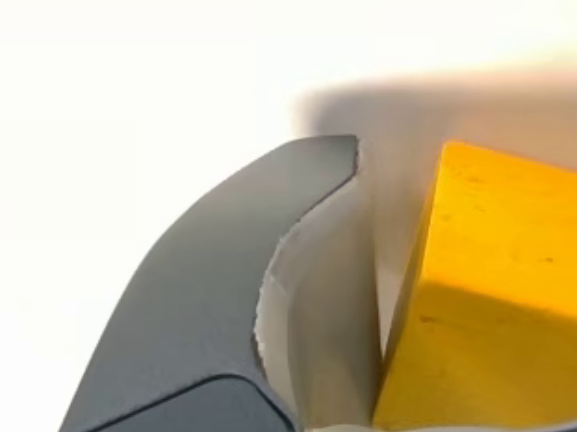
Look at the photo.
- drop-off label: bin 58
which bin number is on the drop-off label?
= The drop-off label says bin 58.
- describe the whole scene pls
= A dark grey gripper finger with a translucent, rough-edged pad curves in from the lower left. A yellow-orange block sits to its right, cut off by the frame edge and partly in shadow. The background is a bright, washed-out white surface with a soft shadow behind the block.
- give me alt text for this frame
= Grey gripper finger beside a yellow-orange block on a bright white surface.
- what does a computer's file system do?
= It organizes how files are stored, named and retrieved on a drive.
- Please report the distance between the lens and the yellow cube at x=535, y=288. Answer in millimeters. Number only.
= 101
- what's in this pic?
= A close-up of a grey gripper finger with a pale inner pad next to a yellow-orange block on a white surface.
